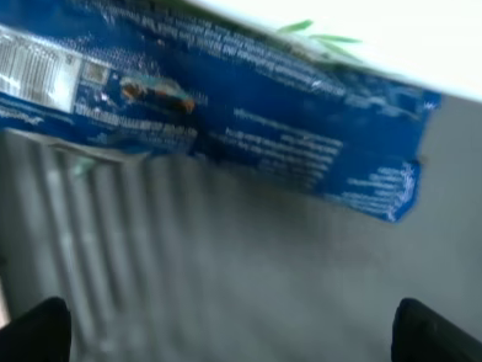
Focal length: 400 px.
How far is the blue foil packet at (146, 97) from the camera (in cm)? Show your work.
Physical size ≈ 4.6 cm
Endpoints: (134, 153), (168, 7)
Apparent size = √((168 - 134)² + (153 - 7)²) = 150 px
Depth = focal length · physical size / apparent size = 400 · 4.6 / 150 = 12.3 cm
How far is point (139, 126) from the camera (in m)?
0.122
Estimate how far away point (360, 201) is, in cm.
14.7
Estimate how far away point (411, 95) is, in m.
0.134
